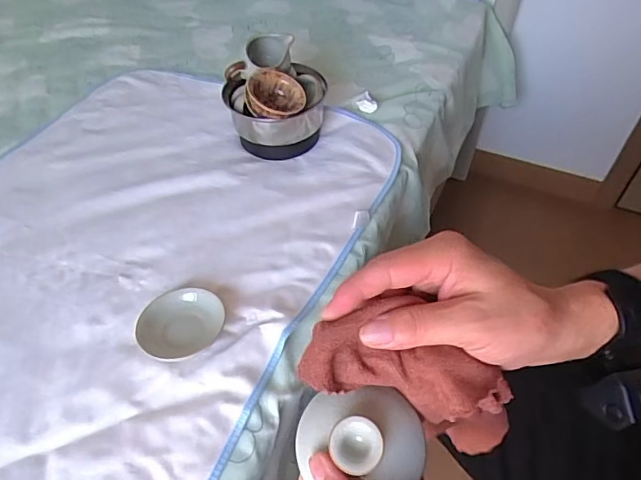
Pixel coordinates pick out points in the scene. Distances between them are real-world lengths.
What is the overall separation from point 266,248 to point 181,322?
0.146 m

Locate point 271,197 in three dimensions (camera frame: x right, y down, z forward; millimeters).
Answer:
(-72, -61, 705)

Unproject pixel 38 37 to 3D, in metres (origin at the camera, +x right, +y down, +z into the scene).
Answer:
(-0.605, -0.435, 1.035)

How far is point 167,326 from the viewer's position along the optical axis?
554mm

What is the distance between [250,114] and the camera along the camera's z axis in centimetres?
71.1

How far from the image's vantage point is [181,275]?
0.613 metres

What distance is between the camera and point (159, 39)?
1.028m

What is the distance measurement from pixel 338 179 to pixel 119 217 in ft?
1.053

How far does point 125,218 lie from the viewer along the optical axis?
67.9 cm

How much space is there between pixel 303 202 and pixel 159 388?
12.60 inches

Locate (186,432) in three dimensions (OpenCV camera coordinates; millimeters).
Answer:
(-134, 192, 486)

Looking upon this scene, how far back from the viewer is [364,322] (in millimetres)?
293

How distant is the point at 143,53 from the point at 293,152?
0.456m

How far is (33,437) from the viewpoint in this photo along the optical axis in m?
0.484

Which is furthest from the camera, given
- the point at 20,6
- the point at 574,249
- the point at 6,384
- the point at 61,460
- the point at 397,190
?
the point at 574,249

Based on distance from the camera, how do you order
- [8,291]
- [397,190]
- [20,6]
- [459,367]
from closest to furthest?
1. [459,367]
2. [8,291]
3. [397,190]
4. [20,6]

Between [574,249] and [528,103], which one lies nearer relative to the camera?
[528,103]

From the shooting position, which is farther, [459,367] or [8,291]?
[8,291]

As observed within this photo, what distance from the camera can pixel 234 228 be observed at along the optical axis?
66.6cm

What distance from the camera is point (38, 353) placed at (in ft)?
1.784

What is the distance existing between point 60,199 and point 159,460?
1.412 ft

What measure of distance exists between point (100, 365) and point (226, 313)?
14.6 cm

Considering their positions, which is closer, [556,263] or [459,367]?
[459,367]
